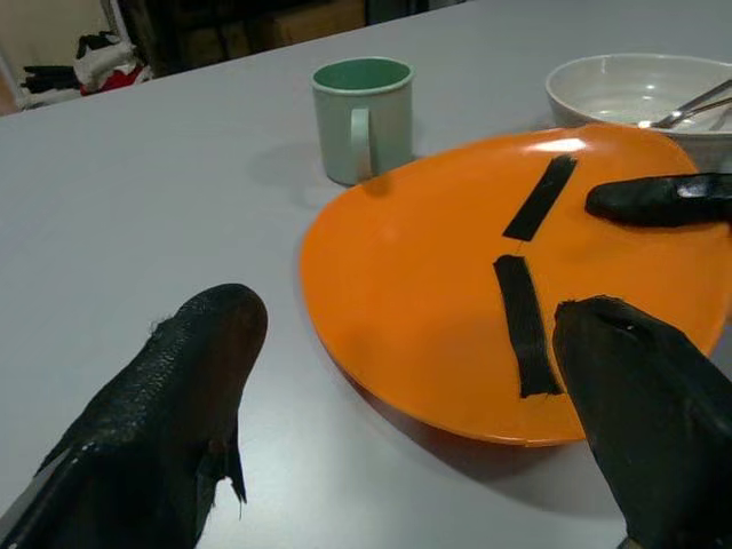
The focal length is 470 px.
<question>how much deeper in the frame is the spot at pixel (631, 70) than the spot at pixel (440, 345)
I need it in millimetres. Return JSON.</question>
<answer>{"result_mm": 165}</answer>
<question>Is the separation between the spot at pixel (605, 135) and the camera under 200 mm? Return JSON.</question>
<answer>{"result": false}</answer>
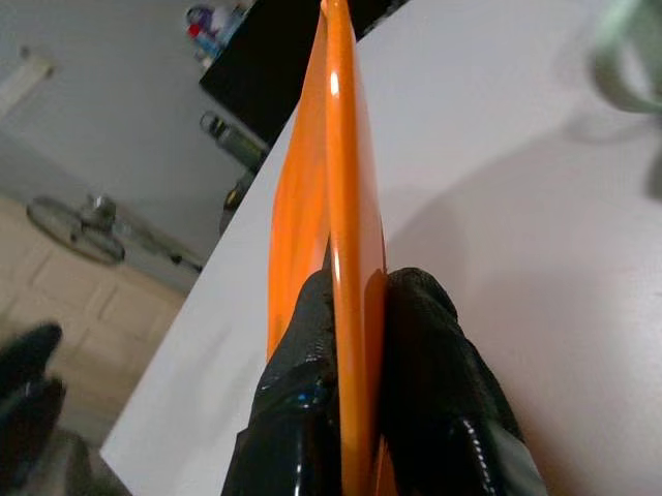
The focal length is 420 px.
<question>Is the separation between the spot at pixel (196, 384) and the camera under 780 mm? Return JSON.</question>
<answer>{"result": true}</answer>
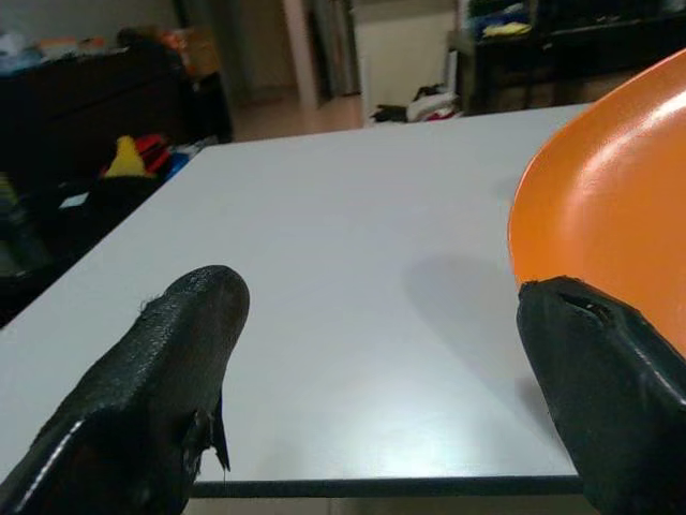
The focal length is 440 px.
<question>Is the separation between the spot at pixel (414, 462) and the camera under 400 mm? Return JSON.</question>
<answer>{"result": true}</answer>
